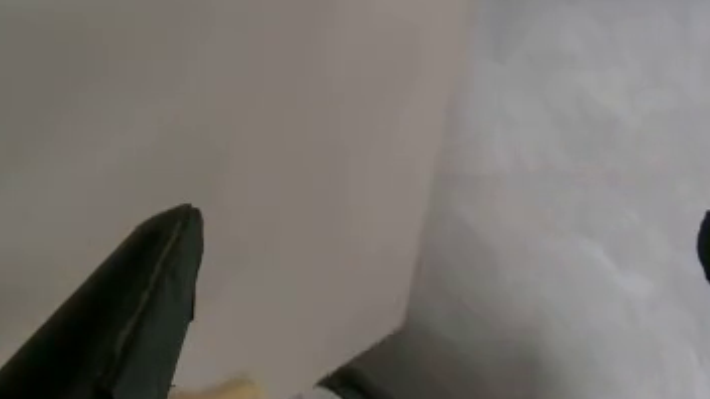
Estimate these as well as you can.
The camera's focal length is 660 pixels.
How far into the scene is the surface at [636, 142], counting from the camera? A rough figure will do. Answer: 71 cm
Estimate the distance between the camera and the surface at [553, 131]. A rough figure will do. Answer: 73 cm
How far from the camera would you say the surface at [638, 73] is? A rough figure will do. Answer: 71 cm
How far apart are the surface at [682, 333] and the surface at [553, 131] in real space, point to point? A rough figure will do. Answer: 26 cm
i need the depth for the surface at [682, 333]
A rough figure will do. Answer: 68 cm
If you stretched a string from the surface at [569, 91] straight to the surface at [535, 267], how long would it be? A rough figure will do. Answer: 20 cm
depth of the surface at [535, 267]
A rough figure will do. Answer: 72 cm
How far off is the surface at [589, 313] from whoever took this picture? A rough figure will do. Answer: 70 cm
